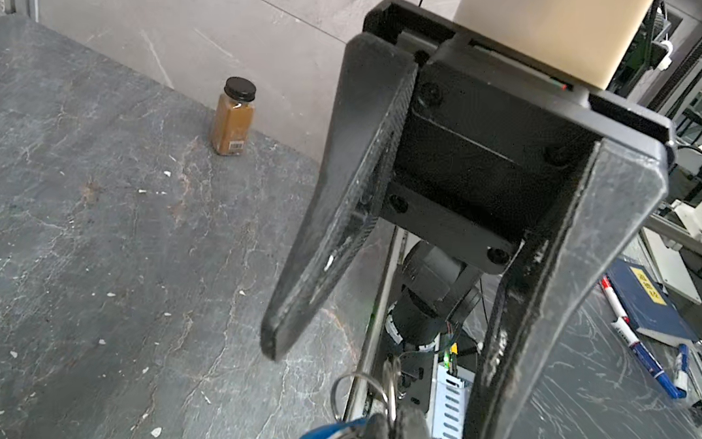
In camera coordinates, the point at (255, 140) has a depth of 74 centimeters.
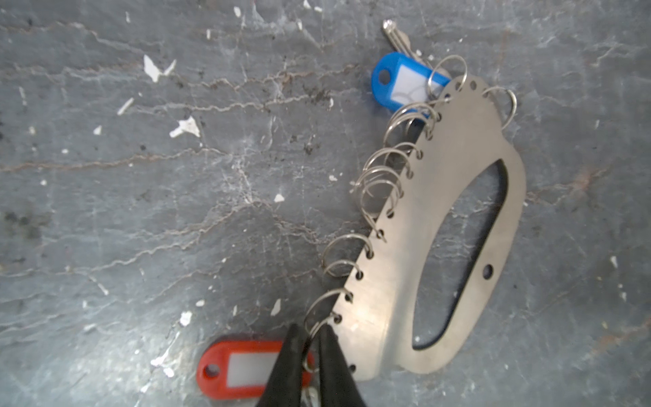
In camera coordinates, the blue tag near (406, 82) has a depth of 11 centimeters.
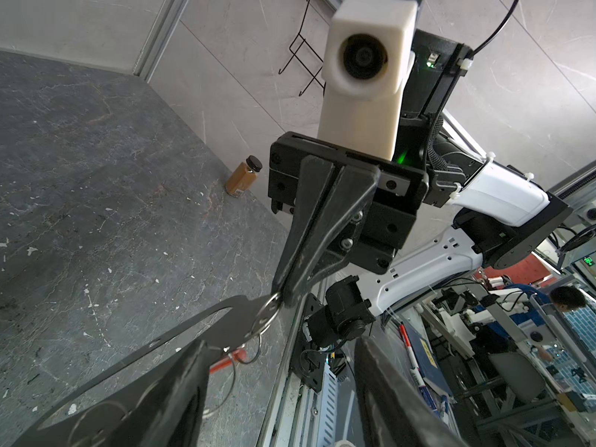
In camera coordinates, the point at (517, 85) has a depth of 58 centimeters.
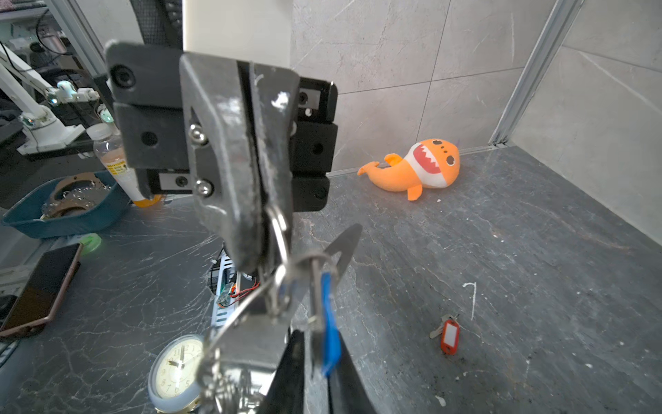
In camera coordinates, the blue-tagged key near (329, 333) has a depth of 8 centimeters.
